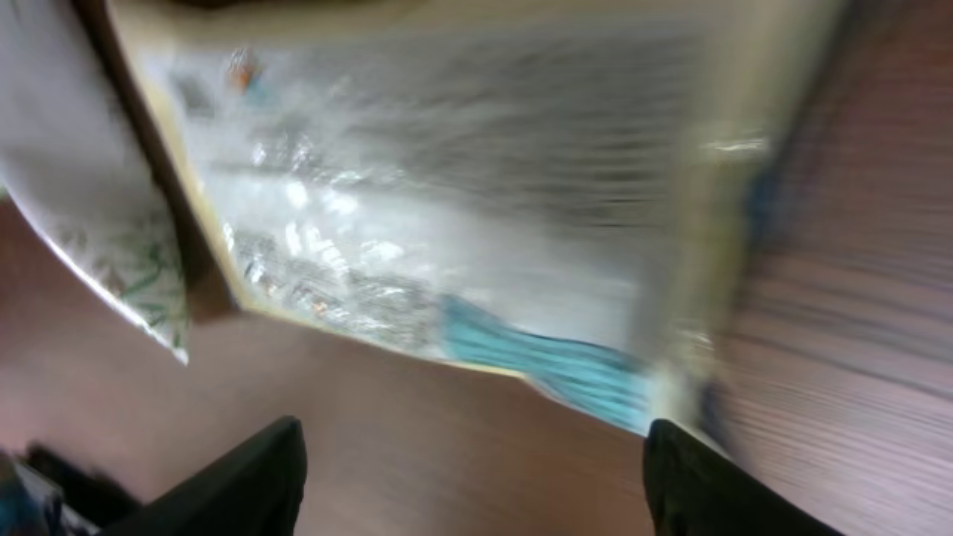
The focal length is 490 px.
The remaining forward travel before the fingers are even with the packet at <445, 194> is 9 centimeters.
Seen from the wrist camera, the packet at <445, 194> is offset from the fingertips by 1 centimeter left.
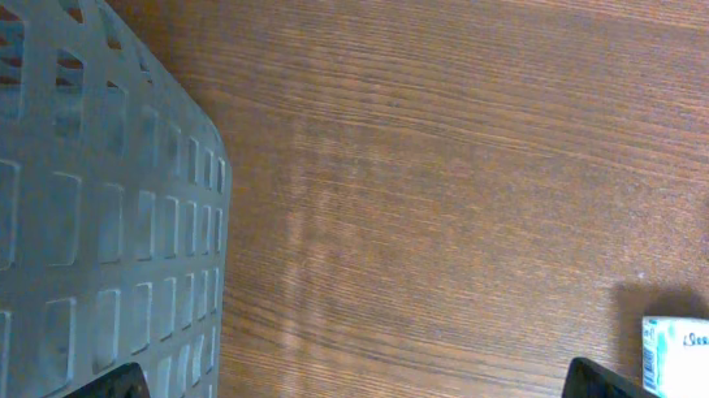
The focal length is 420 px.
The remaining forward travel before the fingers are even with the grey basket at <59, 195> is 4 centimeters.
Seen from the wrist camera, the grey basket at <59, 195> is offset from the fingertips by 9 centimeters left.
